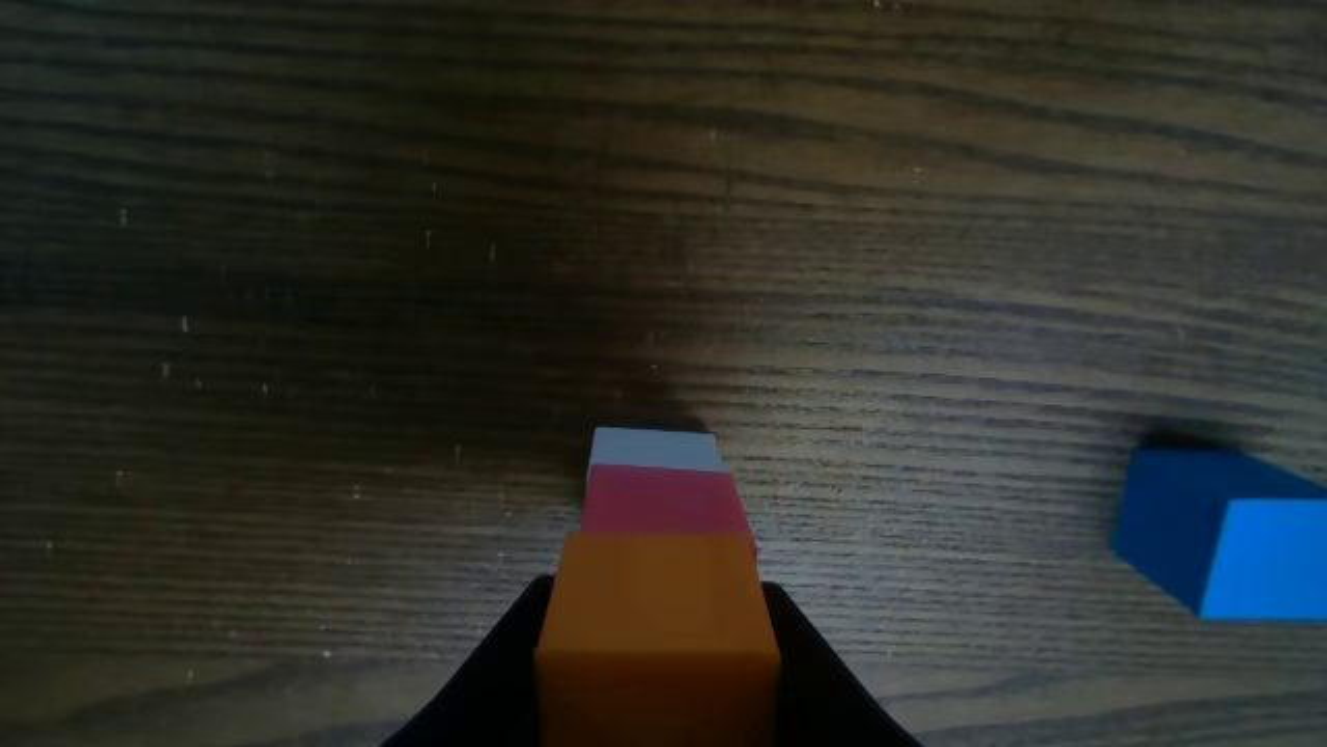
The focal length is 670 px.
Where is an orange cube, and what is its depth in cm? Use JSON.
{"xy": [656, 654], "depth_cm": 6.7}
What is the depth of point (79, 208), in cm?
13.2
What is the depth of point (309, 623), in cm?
15.5
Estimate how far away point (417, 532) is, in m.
0.151
